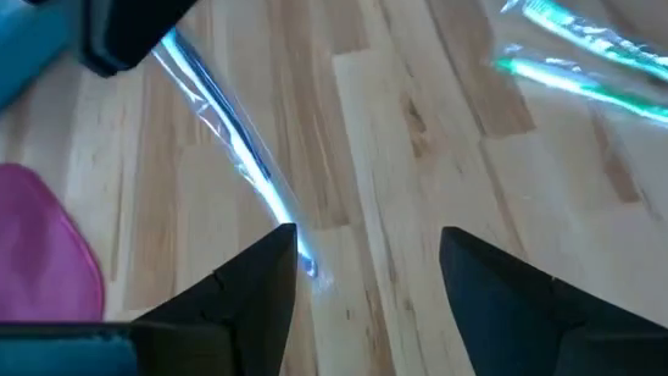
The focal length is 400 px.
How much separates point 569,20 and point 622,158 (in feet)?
0.371

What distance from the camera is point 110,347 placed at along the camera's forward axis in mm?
35

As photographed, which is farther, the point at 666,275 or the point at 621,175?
the point at 621,175

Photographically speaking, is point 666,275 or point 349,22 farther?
point 349,22

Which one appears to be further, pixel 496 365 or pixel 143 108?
pixel 143 108

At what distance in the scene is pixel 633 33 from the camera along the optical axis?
11.77 inches

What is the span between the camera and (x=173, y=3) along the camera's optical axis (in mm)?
117

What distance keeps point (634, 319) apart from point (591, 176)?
0.237 metres

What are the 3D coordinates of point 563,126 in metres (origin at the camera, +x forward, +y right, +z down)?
(0.276, 0.163, -0.044)

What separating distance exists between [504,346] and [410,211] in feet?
0.633

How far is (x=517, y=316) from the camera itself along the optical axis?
0.070m

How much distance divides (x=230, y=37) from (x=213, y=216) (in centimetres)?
16.8

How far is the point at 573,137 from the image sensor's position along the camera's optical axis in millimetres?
273

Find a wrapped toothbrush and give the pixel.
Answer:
(234, 142)

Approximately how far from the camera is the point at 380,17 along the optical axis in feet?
1.102

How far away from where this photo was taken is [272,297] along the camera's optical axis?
0.261 ft

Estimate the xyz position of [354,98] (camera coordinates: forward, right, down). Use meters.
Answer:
(0.307, 0.016, -0.070)

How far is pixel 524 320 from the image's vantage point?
0.068 m
